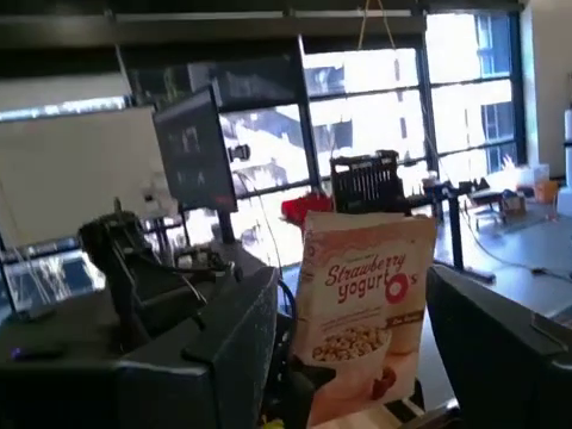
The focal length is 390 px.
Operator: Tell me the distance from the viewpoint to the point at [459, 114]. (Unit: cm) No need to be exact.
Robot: 477
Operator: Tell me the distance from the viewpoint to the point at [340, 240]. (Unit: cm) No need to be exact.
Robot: 44
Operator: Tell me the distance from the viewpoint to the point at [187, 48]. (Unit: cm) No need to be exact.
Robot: 358
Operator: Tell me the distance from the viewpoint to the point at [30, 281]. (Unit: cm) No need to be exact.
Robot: 302
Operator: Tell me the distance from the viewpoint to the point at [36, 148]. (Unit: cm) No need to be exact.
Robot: 288
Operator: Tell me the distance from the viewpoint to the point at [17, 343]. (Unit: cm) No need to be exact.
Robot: 108
